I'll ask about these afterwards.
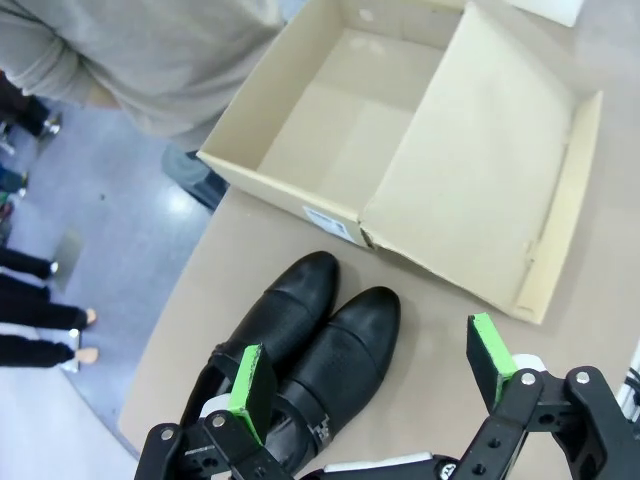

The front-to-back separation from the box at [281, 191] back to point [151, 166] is 139.3 cm.
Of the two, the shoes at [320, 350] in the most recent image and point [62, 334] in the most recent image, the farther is point [62, 334] in the most recent image.
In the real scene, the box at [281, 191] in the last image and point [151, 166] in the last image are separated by 171.9 cm, point to point.
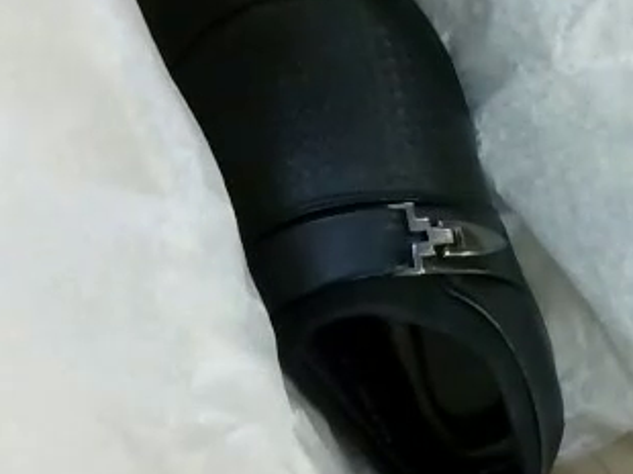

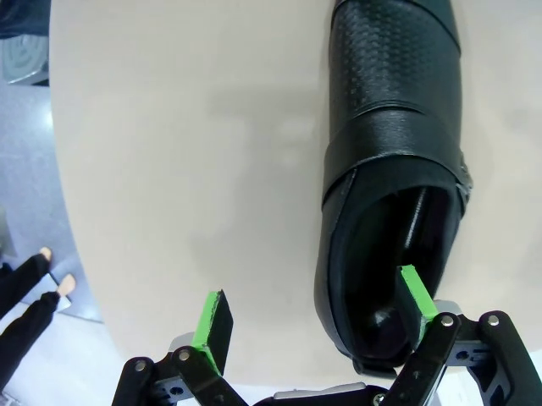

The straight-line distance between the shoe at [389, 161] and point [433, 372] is 8.0 cm.
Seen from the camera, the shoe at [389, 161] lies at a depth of 11.6 cm.
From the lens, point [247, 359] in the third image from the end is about 11.6 cm away.
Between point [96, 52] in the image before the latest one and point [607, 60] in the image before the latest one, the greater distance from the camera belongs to point [607, 60] in the image before the latest one.
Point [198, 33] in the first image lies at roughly 41.0 cm from the camera.
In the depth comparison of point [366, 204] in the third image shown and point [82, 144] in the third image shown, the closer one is point [366, 204] in the third image shown.
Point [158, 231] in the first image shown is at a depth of 164.3 cm.
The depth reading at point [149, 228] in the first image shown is 166.5 cm.
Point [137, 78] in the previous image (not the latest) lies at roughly 18.3 cm from the camera.
